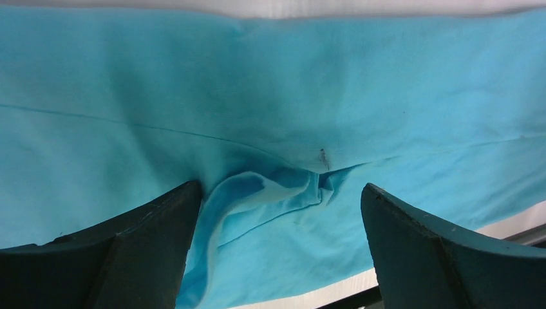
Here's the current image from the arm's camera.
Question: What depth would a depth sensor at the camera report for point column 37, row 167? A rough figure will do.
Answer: about 13 centimetres

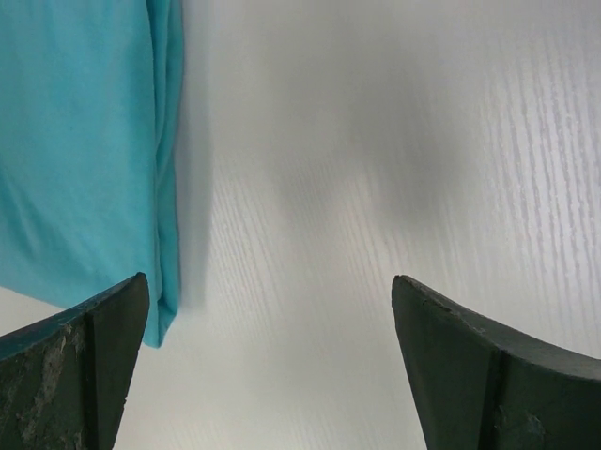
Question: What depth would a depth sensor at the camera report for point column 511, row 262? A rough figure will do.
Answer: about 20 centimetres

